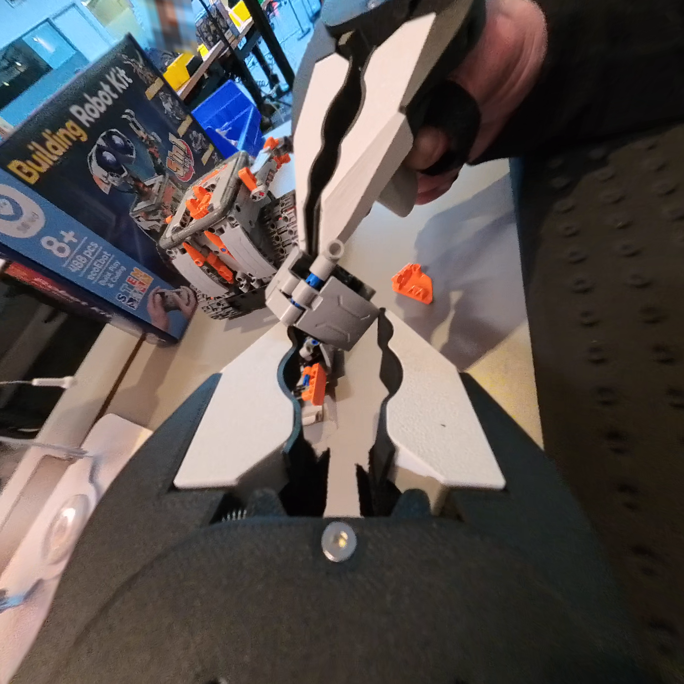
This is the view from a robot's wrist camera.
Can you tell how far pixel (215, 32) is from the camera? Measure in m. Approx. 2.246 m
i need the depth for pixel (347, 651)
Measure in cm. Approx. 3.8 cm
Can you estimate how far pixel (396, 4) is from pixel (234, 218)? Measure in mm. Approx. 166 mm
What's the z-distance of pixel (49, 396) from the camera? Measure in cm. Approx. 112.1 cm
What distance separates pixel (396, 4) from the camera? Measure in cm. Approx. 12.0 cm
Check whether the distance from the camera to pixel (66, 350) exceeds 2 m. Nope
